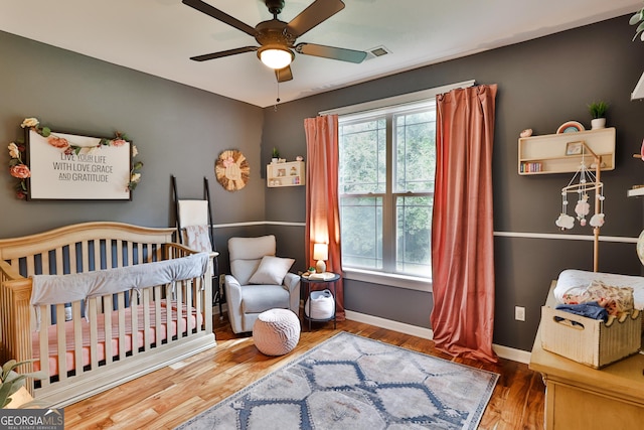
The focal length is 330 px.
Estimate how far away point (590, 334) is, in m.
1.04
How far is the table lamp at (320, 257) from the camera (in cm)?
360.4
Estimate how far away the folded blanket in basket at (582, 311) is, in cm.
107.4
